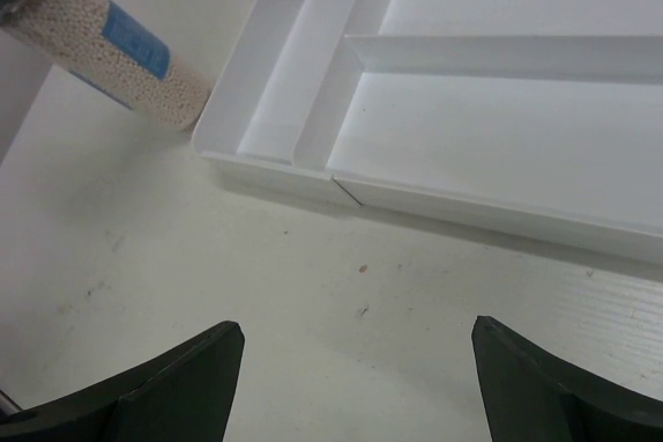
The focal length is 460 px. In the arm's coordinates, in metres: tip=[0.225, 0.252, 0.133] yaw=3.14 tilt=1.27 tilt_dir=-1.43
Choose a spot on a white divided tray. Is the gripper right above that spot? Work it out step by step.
White divided tray: pixel (568, 116)
Where the gripper would land: (454, 373)
Error right in the image ≈ 0.080 m
Error up in the image ≈ 0.136 m
Image right, in the arm's axes = (cos(yaw), sin(yaw)) = (cos(3.14), sin(3.14)) = (-1.000, 0.002)
Image up, in the arm's axes = (-sin(yaw), cos(yaw)) = (-0.002, -1.000)
Move = error right * image right + error up * image up = 0.080 * (-1.000, 0.002) + 0.136 * (-0.002, -1.000) = (-0.080, -0.136) m
New position = tip + move = (0.225, 0.252) + (-0.080, -0.136) = (0.145, 0.116) m
Length of the move = sqrt((-0.080)^2 + (-0.136)^2) = 0.158 m
Lined up (within 0.02 m)? 0.158 >= 0.02, so no
